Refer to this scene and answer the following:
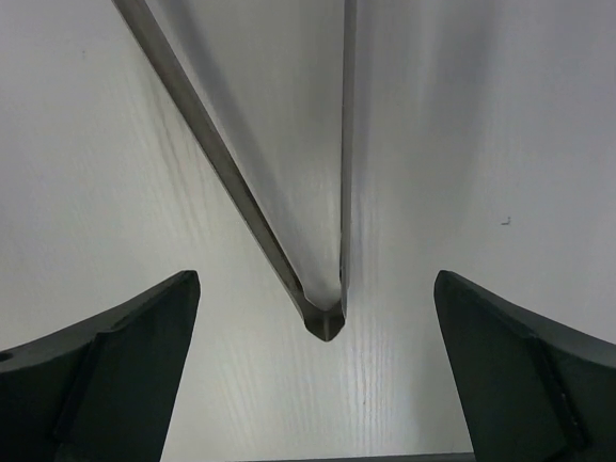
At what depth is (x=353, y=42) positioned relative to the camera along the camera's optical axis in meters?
0.169

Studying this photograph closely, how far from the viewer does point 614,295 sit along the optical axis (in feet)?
0.735

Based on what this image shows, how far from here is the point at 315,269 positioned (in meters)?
0.224

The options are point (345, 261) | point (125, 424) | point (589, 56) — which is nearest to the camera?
point (125, 424)

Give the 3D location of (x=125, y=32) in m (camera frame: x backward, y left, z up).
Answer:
(-0.172, 0.075, 0.082)

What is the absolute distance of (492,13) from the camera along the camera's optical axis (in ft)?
0.530

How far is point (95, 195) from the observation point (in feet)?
0.687

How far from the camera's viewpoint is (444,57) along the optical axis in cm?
17.0

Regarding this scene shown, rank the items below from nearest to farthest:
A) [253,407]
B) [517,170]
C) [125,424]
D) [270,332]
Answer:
[125,424], [517,170], [270,332], [253,407]

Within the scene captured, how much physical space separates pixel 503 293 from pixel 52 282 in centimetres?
25.1

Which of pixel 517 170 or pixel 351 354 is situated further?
pixel 351 354

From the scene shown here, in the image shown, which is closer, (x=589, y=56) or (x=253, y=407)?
(x=589, y=56)

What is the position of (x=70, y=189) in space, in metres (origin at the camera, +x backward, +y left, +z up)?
(-0.208, 0.117, 0.021)

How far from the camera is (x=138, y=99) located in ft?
0.608

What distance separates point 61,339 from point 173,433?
24.6 centimetres

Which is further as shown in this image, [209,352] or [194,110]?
[209,352]

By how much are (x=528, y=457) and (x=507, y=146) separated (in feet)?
0.464

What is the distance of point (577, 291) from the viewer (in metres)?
0.224

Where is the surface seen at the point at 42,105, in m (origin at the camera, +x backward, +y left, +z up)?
(-0.189, 0.119, 0.057)

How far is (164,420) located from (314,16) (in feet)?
0.504

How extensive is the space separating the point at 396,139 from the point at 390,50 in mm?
38

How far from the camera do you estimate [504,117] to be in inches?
7.12

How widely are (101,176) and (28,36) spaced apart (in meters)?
0.064
